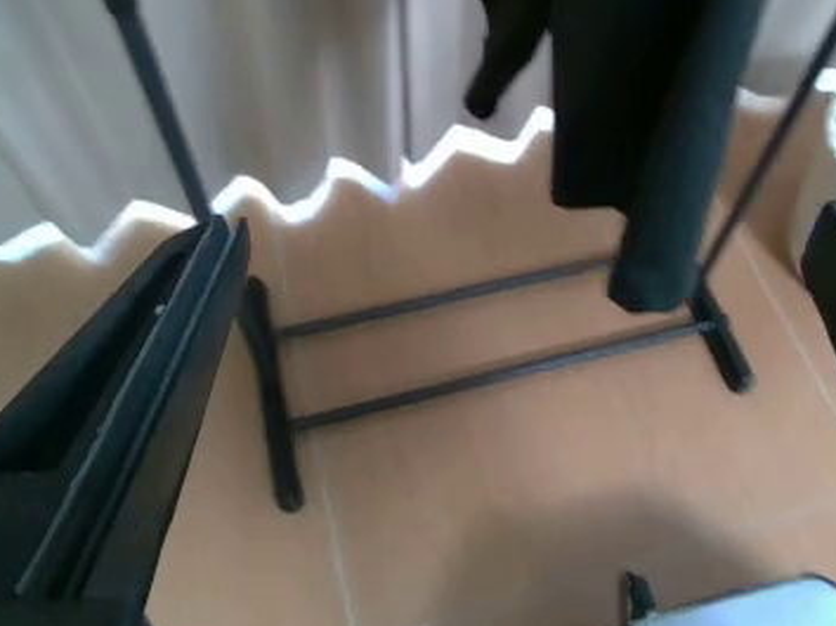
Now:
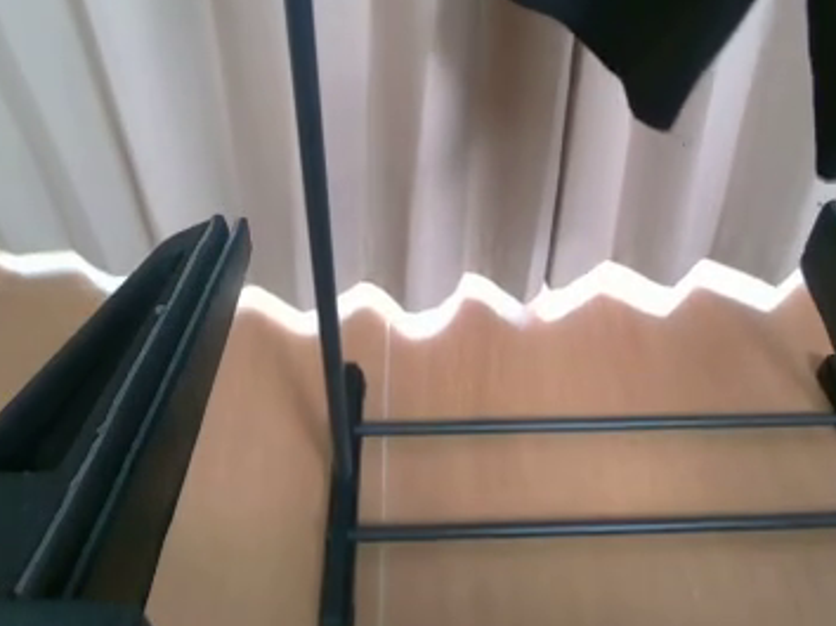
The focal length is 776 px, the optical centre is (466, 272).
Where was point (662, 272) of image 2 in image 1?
[505, 127]
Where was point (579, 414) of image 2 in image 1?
[454, 283]
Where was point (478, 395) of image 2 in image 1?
[366, 282]
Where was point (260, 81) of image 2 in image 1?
[101, 47]
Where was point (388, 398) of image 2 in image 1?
[289, 293]
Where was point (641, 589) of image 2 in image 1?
[519, 421]
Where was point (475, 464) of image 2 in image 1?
[375, 345]
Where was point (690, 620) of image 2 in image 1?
[557, 436]
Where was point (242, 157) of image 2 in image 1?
[99, 113]
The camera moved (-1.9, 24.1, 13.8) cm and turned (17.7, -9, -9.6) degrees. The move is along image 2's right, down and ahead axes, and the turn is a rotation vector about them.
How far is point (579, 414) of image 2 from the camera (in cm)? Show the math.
In image 1: (454, 283)
Lens distortion: small
Corrected for the turn = (454, 283) rotated by (-17.7, 9, 9.6) degrees = (557, 541)
Disparity in y = 541 - 414 = 127 px
Pixels from centre = 541 - 272 = 269 px
Depth = (focal length * move down - pixels from centre * move ahead) / disparity = (776 * 24.1 - 269 * 13.8) / 127 = (18701.6 - 3712.2) / 127 = 14989.4 / 127 = 118.0 cm
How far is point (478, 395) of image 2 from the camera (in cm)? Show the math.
In image 1: (366, 282)
Lens distortion: small
Corrected for the turn = (366, 282) rotated by (-17.7, 9, 9.6) degrees = (466, 521)
Disparity in y = 521 - 395 = 126 px
Pixels from centre = 521 - 272 = 249 px
Depth = (focal length * move down - pixels from centre * move ahead) / disparity = (776 * 24.1 - 249 * 13.8) / 126 = (18701.6 - 3436.2) / 126 = 15265.4 / 126 = 121.2 cm
